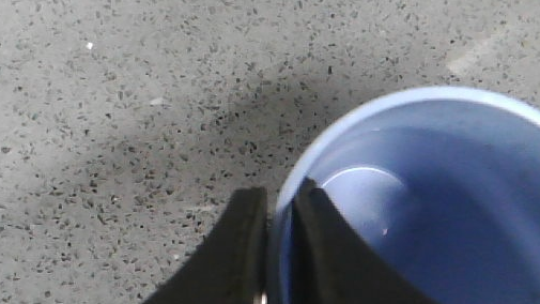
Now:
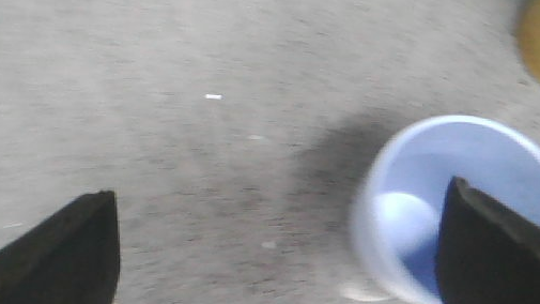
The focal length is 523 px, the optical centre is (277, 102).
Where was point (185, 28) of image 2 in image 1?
out of view
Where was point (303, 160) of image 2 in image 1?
[223, 129]
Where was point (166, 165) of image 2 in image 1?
[19, 153]
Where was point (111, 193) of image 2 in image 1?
on the gripper
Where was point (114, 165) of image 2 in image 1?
out of view
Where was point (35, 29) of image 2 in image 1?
out of view
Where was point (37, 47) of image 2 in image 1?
out of view
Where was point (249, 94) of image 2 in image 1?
[139, 38]
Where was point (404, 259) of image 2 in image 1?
hidden
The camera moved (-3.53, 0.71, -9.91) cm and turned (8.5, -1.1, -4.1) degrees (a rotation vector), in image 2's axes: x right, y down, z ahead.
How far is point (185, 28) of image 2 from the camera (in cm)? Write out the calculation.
Same point in image 1: out of view, so can't triangulate
Estimated depth ≈ 33.2 cm
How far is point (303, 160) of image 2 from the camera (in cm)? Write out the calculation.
Same point in image 1: (223, 129)
Lens distortion: small
Corrected for the turn = (223, 129) rotated by (-8.5, 1.1, 4.1) degrees = (228, 204)
Disparity in x = 228 − 303 = -75 px
Pixels from centre = 228 − 277 = -49 px
Depth = (focal length × move right − pixels from centre × move ahead) ÷ disparity = (523 × (-3.53) − (-49) × (-9.91)) ÷ (-75) = (-1846.19 − 485.59) ÷ (-75) = -2331.78 ÷ (-75) = 31.1 cm
